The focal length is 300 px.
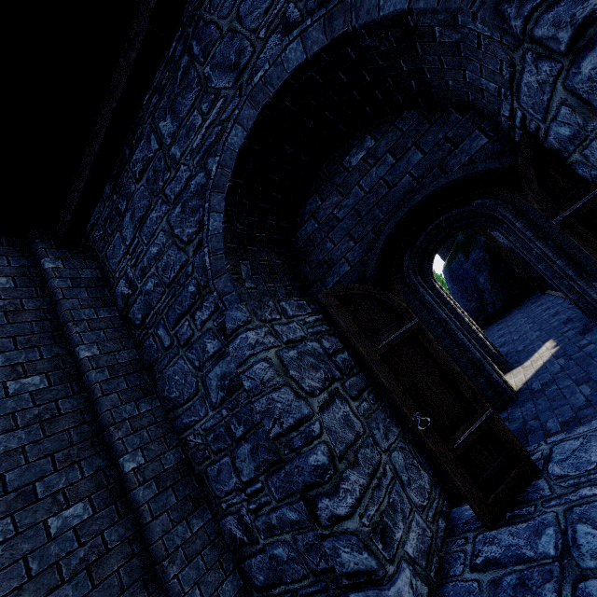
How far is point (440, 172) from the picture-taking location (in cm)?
322

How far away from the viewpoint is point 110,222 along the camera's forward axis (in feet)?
14.7

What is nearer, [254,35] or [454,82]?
[454,82]

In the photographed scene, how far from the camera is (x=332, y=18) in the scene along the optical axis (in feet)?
7.68

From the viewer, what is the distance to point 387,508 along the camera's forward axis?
102 inches

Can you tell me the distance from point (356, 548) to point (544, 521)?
1502mm

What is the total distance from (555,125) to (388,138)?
1693 mm

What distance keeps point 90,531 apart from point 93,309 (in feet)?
8.70

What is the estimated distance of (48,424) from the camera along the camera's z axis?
129 inches

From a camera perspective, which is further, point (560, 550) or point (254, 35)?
point (254, 35)

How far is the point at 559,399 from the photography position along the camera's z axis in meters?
3.92

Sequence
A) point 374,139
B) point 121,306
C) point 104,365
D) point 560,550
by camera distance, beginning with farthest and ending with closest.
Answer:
point 121,306
point 104,365
point 374,139
point 560,550

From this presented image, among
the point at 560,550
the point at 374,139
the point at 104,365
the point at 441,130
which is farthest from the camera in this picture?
the point at 104,365

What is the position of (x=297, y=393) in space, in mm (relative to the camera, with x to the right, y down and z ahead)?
(-13, 880, 2773)

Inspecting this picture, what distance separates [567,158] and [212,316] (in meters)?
3.52

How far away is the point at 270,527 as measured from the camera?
3107 mm

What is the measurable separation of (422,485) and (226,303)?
9.26 feet

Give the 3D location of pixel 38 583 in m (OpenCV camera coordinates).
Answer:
(-2.22, 2.44, 2.55)

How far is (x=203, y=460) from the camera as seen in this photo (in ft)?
11.9

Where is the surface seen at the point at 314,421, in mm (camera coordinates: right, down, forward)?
(147, 1106, 2691)

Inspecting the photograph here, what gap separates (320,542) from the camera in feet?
9.13

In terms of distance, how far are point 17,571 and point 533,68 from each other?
5384 millimetres

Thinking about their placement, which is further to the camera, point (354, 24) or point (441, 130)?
point (441, 130)
